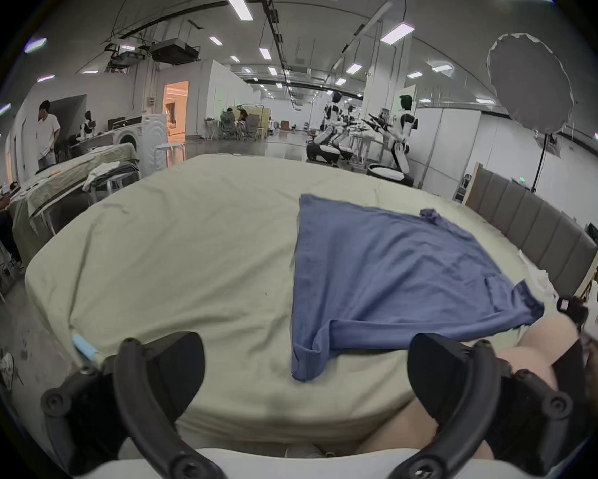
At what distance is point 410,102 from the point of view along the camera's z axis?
6.582ft

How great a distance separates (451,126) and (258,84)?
24.468ft

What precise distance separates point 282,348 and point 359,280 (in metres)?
0.16

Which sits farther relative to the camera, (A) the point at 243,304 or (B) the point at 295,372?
(A) the point at 243,304

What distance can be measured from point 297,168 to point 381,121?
2036 mm

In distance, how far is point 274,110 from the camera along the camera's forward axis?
6.67m

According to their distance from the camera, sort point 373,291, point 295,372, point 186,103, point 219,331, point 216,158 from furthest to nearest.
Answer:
point 186,103 → point 216,158 → point 373,291 → point 219,331 → point 295,372

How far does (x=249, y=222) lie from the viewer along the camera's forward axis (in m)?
0.39

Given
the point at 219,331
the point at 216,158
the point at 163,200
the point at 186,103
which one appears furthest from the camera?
the point at 186,103

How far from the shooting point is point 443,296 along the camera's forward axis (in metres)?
0.27

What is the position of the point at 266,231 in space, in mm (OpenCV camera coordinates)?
(-64, -15, 367)

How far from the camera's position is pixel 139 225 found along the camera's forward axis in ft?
1.07

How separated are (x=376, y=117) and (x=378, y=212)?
2.31m

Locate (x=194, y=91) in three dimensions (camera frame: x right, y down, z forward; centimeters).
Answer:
(-381.2, -534.9, 487.5)

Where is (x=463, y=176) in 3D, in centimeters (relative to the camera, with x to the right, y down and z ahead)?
(253.2, -99.6, 212.2)

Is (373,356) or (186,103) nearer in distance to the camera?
(373,356)

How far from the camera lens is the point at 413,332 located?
20.5cm

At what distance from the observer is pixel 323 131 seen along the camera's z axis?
366.1 cm

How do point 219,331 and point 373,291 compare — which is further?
point 373,291

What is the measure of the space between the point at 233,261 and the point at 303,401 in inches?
8.41

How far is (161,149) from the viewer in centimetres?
158.2

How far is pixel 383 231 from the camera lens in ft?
1.45

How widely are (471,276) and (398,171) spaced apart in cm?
274.0
